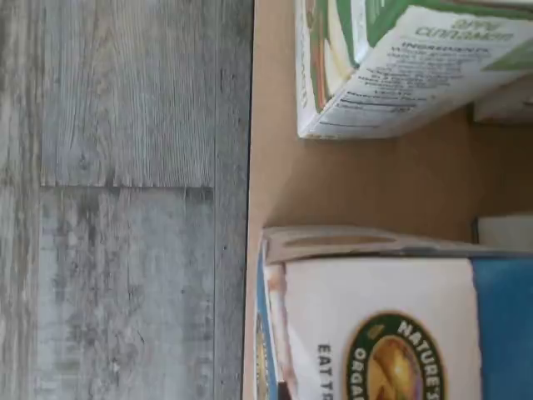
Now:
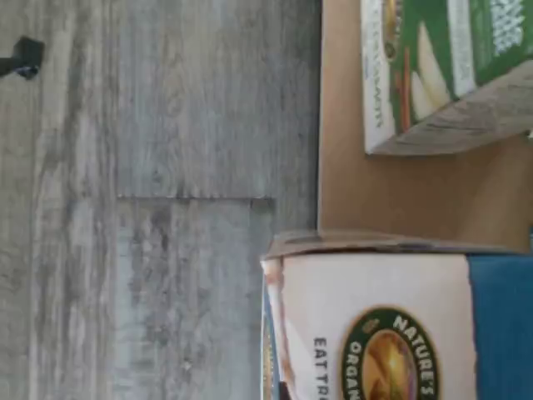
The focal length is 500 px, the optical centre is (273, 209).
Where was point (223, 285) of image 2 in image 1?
[156, 280]
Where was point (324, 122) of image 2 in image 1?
[255, 103]
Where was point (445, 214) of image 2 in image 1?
[383, 204]
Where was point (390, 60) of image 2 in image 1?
[310, 31]
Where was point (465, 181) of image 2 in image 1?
[405, 168]
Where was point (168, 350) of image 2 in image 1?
[95, 350]
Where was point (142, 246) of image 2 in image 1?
[68, 238]
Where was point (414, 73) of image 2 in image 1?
[325, 42]
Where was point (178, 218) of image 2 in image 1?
[107, 209]
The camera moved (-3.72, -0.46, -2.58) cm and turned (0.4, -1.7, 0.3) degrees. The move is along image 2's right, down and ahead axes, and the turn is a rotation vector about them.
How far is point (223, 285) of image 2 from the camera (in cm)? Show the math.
In image 1: (156, 280)
Lens distortion: small
Corrected for the turn = (156, 280) rotated by (-0.4, 1.7, -0.3) degrees = (172, 284)
Shift in x = 172 − 223 = -51 px
Pixels from centre = 172 − 273 = -101 px
Depth = (focal length × move right − pixels from centre × move ahead) / shift = (500 × (-3.72) − (-101) × (-2.58)) / (-51) = (-1860 − 260.58) / (-51) = -2120.58 / (-51) = 41.6 cm
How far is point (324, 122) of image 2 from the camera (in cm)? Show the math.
In image 1: (255, 103)
Lens distortion: small
Corrected for the turn = (255, 103) rotated by (-0.4, 1.7, -0.3) degrees = (269, 107)
Shift in x = 269 − 324 = -55 px
Pixels from centre = 269 − 273 = -4 px
Depth = (focal length × move right − pixels from centre × move ahead) / shift = (500 × (-3.72) − (-4) × (-2.58)) / (-55) = (-1860 − 10.32) / (-55) = -1870.32 / (-55) = 34.0 cm
